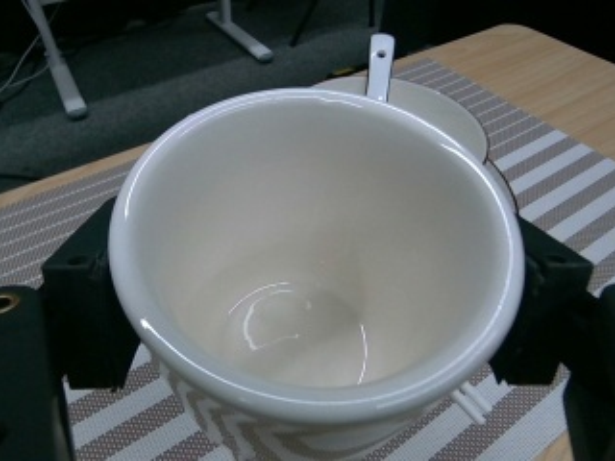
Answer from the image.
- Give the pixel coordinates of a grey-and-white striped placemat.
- (596, 206)
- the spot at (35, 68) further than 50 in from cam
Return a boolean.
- True
